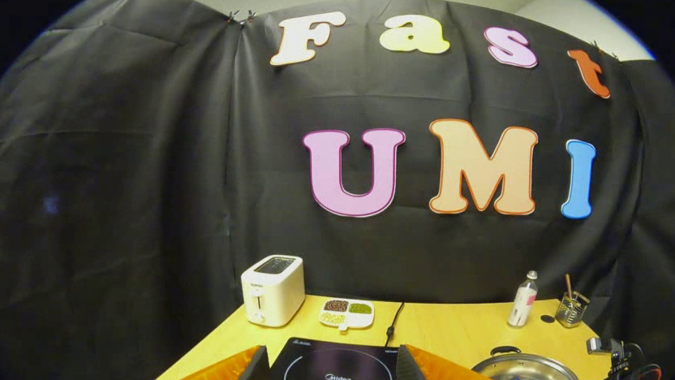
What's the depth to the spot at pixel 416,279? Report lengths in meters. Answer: 0.72 m
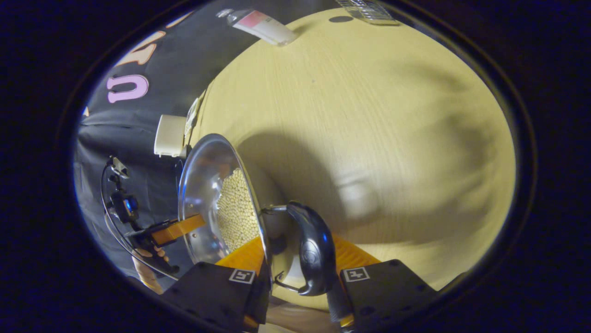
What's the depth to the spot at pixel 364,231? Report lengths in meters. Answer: 0.13 m
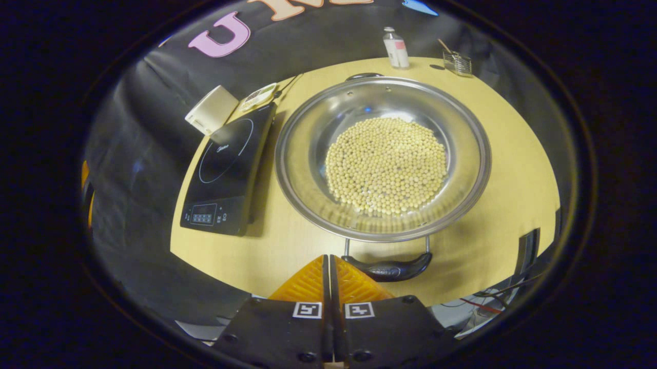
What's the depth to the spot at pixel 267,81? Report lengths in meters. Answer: 0.53 m
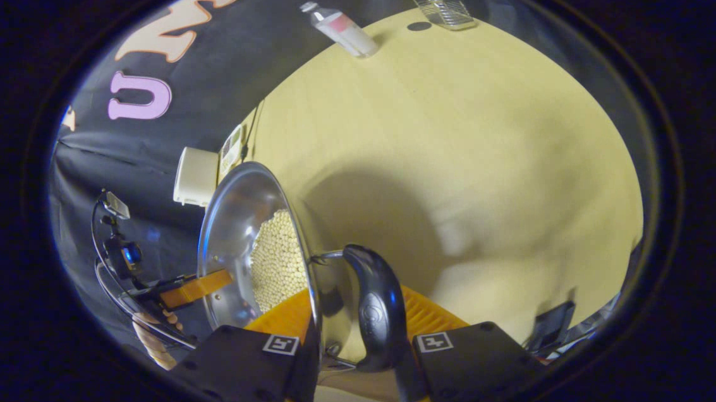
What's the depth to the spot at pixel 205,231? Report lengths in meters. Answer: 0.24 m
